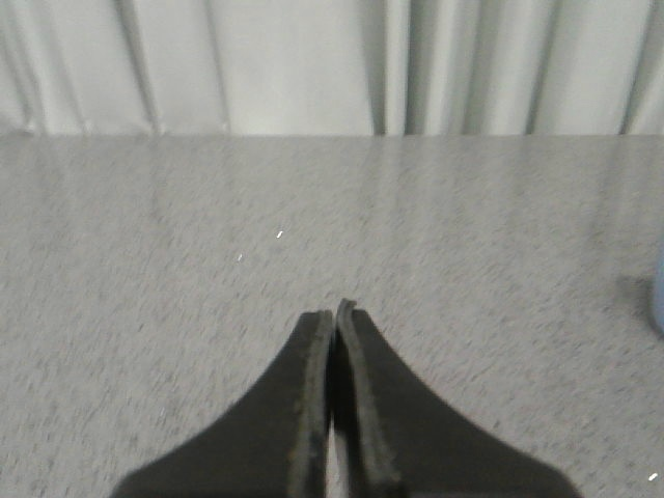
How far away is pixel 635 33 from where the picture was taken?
0.654 meters

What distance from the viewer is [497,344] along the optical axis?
1.059 ft

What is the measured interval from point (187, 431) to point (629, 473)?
21.6 centimetres

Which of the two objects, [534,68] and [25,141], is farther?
[534,68]

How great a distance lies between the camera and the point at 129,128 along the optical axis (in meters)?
0.652

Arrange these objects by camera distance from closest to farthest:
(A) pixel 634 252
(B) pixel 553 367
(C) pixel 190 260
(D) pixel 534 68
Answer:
1. (B) pixel 553 367
2. (C) pixel 190 260
3. (A) pixel 634 252
4. (D) pixel 534 68

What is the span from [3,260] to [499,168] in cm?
49.4

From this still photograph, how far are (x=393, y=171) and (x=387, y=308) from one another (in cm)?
25.3

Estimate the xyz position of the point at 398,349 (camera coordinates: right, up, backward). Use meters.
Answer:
(0.041, -0.077, -0.317)

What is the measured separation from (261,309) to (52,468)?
147 millimetres

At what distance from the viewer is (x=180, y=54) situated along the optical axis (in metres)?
0.607

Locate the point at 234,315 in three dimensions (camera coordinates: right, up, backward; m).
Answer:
(-0.065, -0.060, -0.340)

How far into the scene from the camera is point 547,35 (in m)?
0.677

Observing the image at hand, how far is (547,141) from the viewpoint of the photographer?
67.8 centimetres

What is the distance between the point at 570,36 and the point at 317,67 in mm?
337

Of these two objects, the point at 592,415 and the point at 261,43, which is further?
the point at 261,43

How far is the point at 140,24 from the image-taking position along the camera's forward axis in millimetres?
585

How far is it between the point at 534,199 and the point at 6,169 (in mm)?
554

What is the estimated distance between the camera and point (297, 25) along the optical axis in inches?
24.20

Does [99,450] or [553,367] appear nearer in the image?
[99,450]

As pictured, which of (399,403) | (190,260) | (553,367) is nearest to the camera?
(399,403)

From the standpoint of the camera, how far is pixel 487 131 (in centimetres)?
72.0

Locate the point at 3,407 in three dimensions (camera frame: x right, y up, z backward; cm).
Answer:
(-17.3, -9.5, -26.9)
